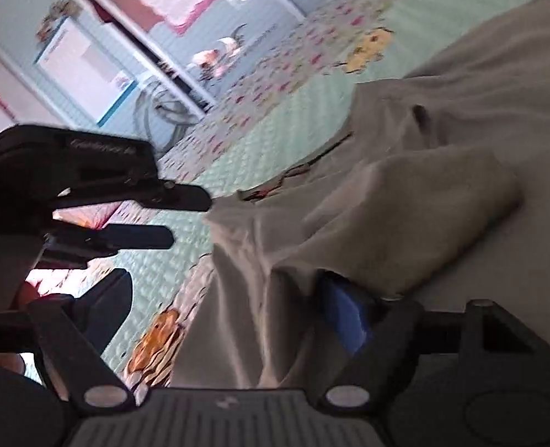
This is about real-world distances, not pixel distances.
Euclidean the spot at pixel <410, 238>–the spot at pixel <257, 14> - 212.2 cm
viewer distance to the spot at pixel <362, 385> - 6.8 cm
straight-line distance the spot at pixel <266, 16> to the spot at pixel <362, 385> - 218.1 cm
